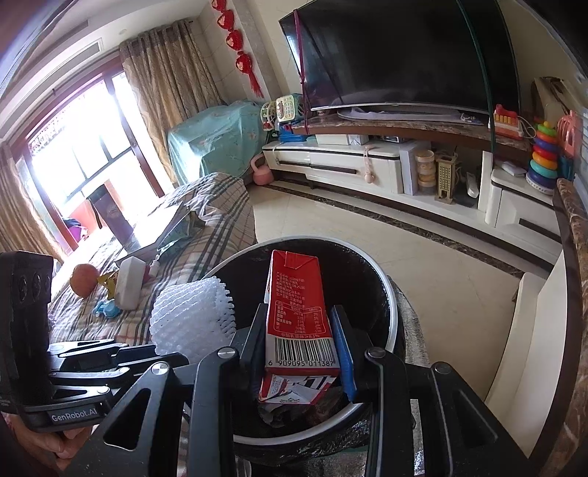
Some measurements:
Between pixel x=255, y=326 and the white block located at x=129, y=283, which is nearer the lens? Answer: pixel x=255, y=326
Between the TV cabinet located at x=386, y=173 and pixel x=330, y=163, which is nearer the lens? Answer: TV cabinet located at x=386, y=173
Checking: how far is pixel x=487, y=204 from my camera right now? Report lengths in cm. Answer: 64.2
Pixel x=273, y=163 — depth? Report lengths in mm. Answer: 1644
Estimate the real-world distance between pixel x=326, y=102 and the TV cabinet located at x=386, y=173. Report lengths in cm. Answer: 65.7
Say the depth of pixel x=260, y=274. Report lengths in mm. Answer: 261
